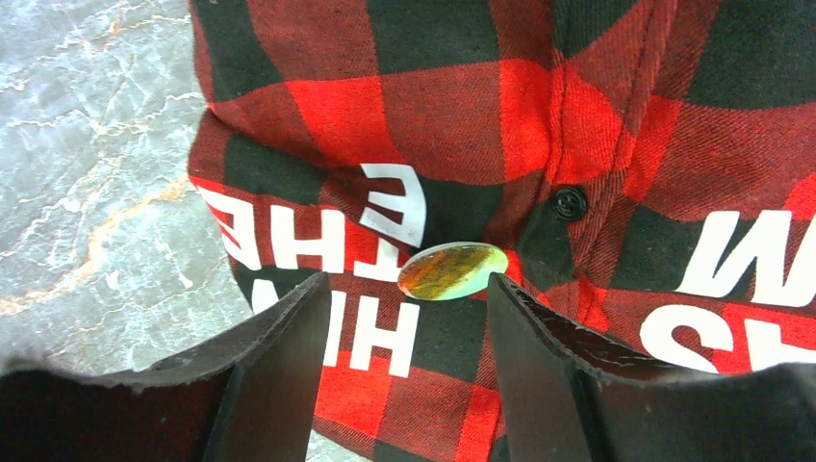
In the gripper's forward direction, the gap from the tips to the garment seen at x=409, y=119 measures 0.040 meters.
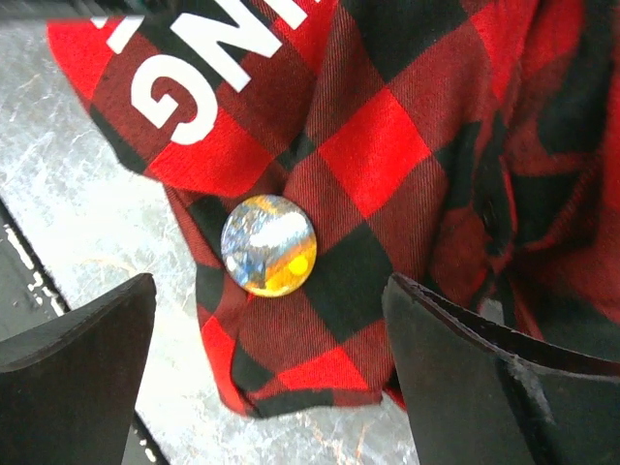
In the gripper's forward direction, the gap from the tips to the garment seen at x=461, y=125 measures 0.047 meters.
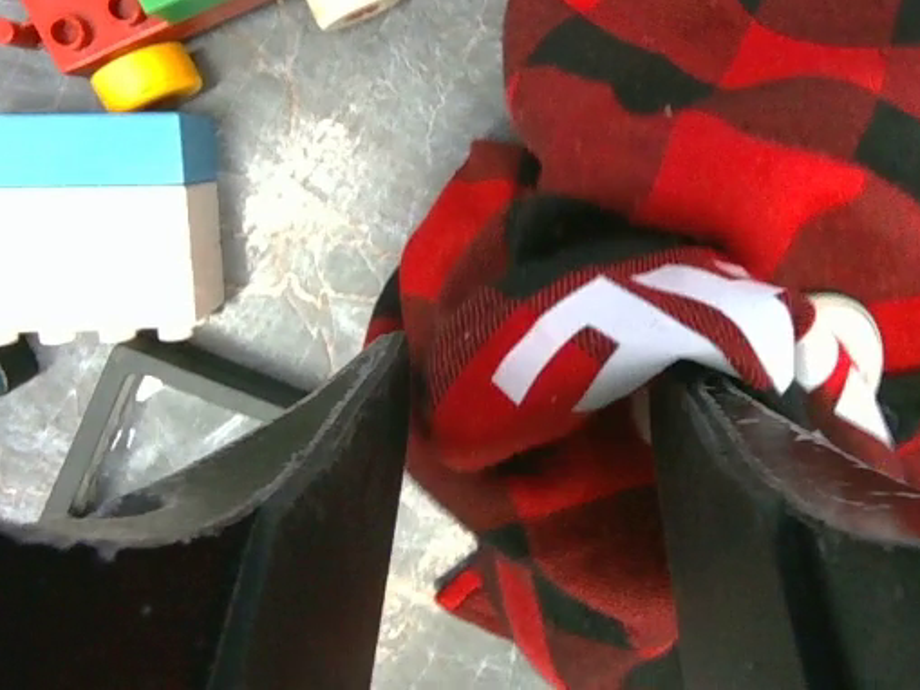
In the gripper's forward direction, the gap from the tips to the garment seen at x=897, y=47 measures 0.088 meters.
